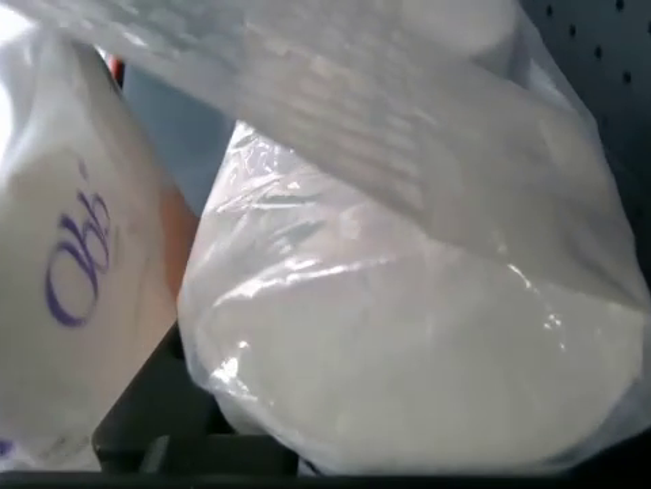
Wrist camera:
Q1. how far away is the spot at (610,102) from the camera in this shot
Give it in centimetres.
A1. 22.6

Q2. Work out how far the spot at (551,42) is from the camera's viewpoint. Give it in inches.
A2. 10.4

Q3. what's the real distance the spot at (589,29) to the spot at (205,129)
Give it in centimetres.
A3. 26.5

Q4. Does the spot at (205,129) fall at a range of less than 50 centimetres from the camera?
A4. yes

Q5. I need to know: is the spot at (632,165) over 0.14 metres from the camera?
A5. yes

